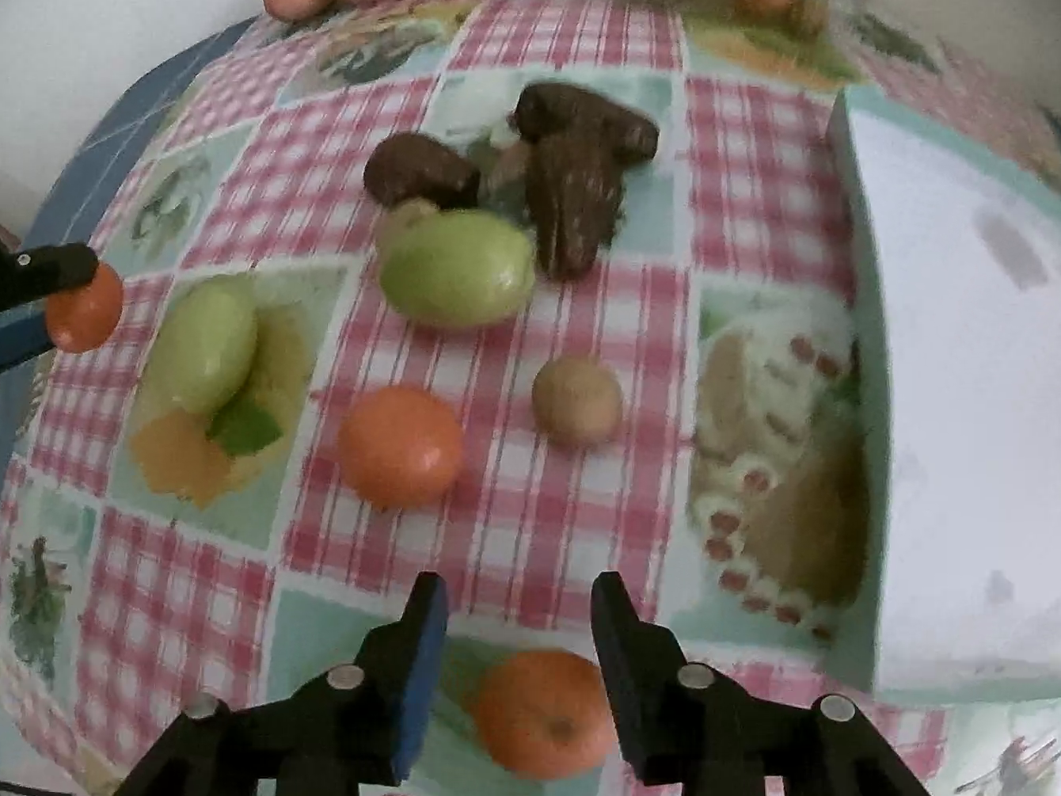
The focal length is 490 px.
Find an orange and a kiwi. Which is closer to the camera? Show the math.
Orange: pixel (545, 714), depth ≈ 10.4 cm
Kiwi: pixel (576, 401), depth ≈ 12.5 cm
Depths: 10.4 < 12.5
Closer to the camera: orange
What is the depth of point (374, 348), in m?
0.16
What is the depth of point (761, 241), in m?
0.15
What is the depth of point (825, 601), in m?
0.12
